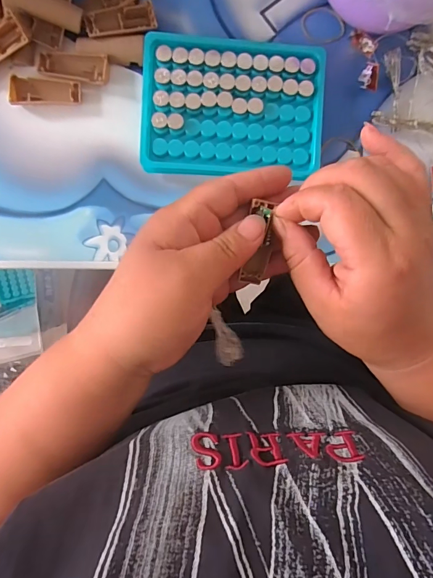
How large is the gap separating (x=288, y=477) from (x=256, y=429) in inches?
1.24

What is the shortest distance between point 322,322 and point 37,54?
0.918 feet

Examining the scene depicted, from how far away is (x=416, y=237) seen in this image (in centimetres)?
18.1

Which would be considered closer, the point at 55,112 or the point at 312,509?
the point at 312,509

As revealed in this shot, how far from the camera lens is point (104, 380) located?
0.619ft

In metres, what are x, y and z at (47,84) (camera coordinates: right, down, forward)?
(-0.126, -0.153, 0.282)

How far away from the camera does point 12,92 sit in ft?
0.908

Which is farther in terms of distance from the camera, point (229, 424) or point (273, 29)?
point (273, 29)

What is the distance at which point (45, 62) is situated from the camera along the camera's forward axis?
27.8 centimetres

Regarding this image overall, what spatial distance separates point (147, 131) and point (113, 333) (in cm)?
16.3

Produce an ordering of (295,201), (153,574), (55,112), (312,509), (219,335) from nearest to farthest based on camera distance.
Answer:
(153,574) < (312,509) < (295,201) < (219,335) < (55,112)

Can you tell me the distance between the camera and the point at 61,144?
0.943 ft

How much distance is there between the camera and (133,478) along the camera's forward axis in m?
0.179

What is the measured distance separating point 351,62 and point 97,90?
7.85 inches

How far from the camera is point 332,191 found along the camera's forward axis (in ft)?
0.605

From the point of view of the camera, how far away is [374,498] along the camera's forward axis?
0.167m

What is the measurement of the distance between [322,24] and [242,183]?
0.597ft

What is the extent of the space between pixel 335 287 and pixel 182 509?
0.427 ft

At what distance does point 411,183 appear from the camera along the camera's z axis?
0.652ft

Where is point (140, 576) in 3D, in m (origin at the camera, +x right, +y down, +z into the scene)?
(-0.029, 0.110, 0.144)

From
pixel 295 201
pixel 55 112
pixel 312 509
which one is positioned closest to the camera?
pixel 312 509

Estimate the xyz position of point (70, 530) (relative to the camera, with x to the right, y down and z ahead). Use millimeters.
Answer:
(-62, 103, 161)

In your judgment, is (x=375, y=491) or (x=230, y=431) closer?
(x=375, y=491)
